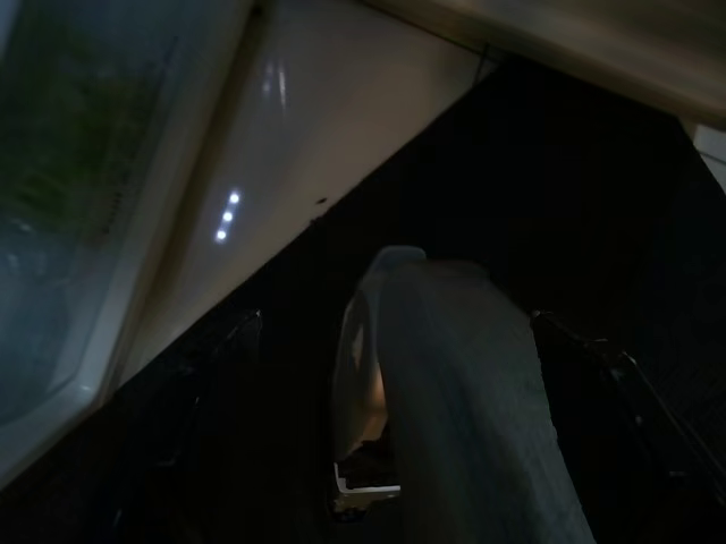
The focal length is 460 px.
Seen from the camera, of the spot at 312,211 and the spot at 70,385 the further one is the spot at 312,211.
From the viewpoint of this photo, the spot at 431,92 is 529 mm away.
The spot at 123,175 sits 355 mm from the camera.
Of the spot at 59,336 and the spot at 247,261, the one in front from the camera's view is the spot at 59,336.
The spot at 243,351 is at a depth of 101 mm.
Measured point to point, the spot at 123,175 and the spot at 312,211 are 189 mm apart.
